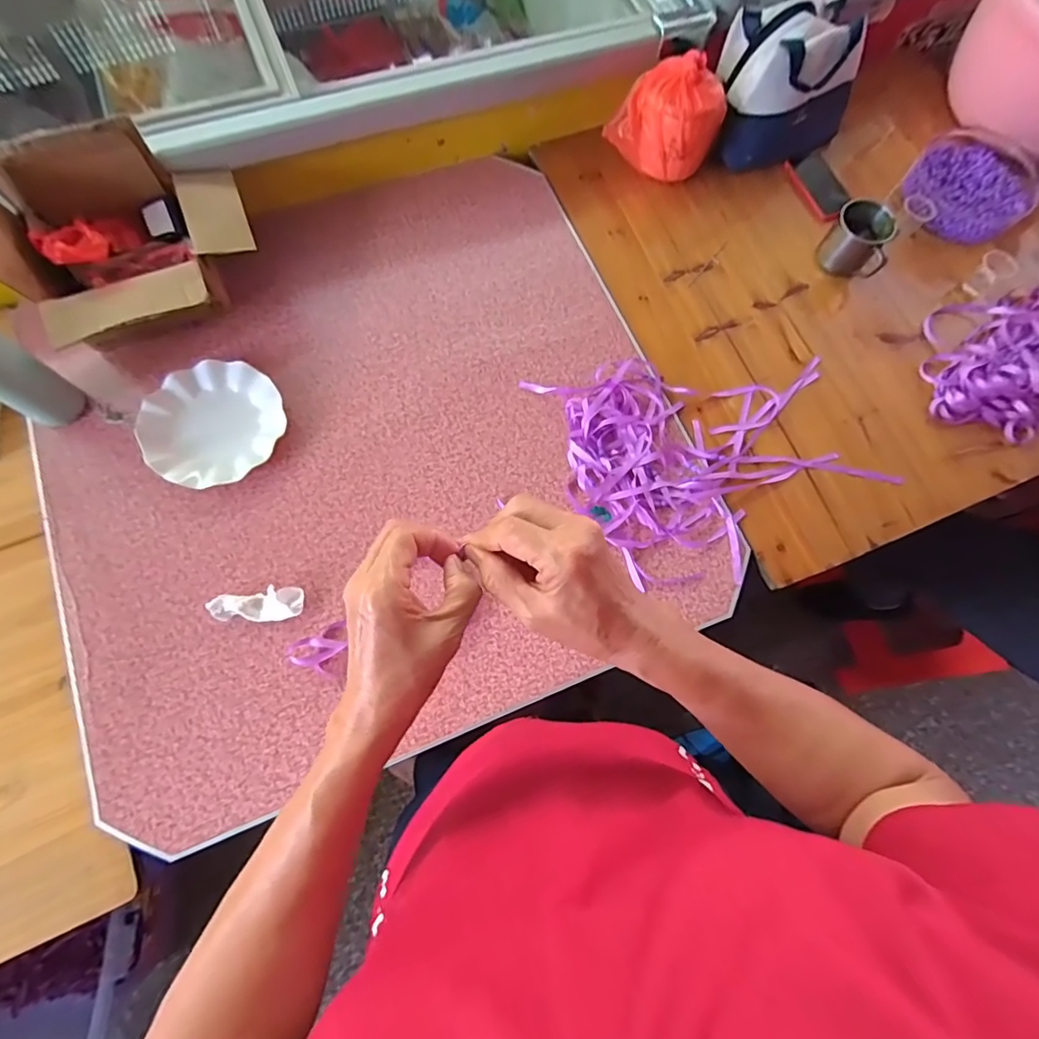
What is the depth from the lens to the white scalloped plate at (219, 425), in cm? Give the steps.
Edges: (133, 425), (287, 425)
Actual span across the line of sight ≈ 21.0 cm
Span in the image = 287 - 133 = 154 px
Focal length ≈ 520 px
Depth = focal length × actual span / span in the image = 520 × 21.0 / 154 = 70.9 cm
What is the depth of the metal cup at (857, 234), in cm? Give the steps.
Edges: (882, 204), (836, 277)
Actual span across the line of sight ≈ 13.9 cm
Span in the image = √((882 - 836)² + (277 - 204)²) = 86 px
Depth = focal length × actual span / span in the image = 520 × 13.9 / 86 = 84.0 cm
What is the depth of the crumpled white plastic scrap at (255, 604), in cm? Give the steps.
Edges: (205, 604), (304, 604)
Actual span across the line of sight ≈ 12.4 cm
Span in the image = 304 - 205 = 99 px
Depth = focal length × actual span / span in the image = 520 × 12.4 / 99 = 65.1 cm
